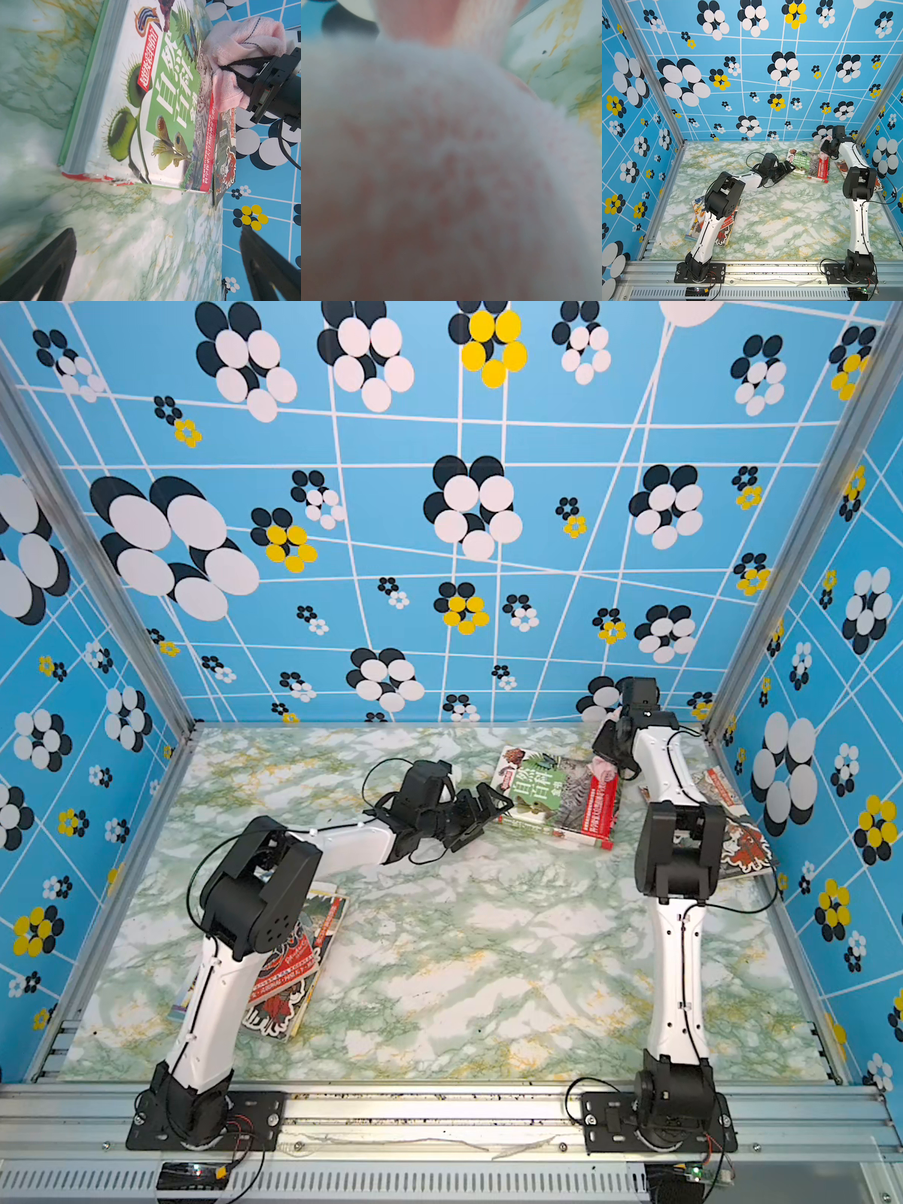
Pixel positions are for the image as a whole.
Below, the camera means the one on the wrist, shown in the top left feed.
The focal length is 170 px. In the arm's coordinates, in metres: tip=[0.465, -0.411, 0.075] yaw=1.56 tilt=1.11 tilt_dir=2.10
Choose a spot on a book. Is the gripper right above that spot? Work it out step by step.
Book: at (161, 109)
Where the gripper would land: (96, 218)
Gap right in the image ≈ 0.037 m
Gap up in the image ≈ 0.075 m
Image right, in the arm's axes = (cos(yaw), sin(yaw)) = (cos(1.56), sin(1.56)) = (0.011, 1.000)
Image up, in the arm's axes = (-sin(yaw), cos(yaw)) = (-1.000, 0.011)
Move = gap right · image right + gap up · image up = 0.037 · (0.011, 1.000) + 0.075 · (-1.000, 0.011) = (-0.075, 0.038) m
Target = tip + move = (0.465, -0.411) + (-0.075, 0.038) = (0.390, -0.373) m
Length of the move = √((-0.075)² + 0.038²) = 0.084 m
Lined up (within 0.02 m)? 0.084 ≥ 0.02, so no
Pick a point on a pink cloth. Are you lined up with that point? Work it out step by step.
Pink cloth: at (241, 42)
Where the gripper would land: (96, 218)
Gap right in the image ≈ 0.206 m
Gap up in the image ≈ 0.194 m
Image right, in the arm's axes = (cos(yaw), sin(yaw)) = (cos(1.56), sin(1.56)) = (0.011, 1.000)
Image up, in the arm's axes = (-sin(yaw), cos(yaw)) = (-1.000, 0.011)
Move = gap right · image right + gap up · image up = 0.206 · (0.011, 1.000) + 0.194 · (-1.000, 0.011) = (-0.192, 0.208) m
Target = tip + move = (0.465, -0.411) + (-0.192, 0.208) = (0.273, -0.203) m
Length of the move = √((-0.192)² + 0.208²) = 0.283 m
Lined up (within 0.02 m)? 0.283 ≥ 0.02, so no
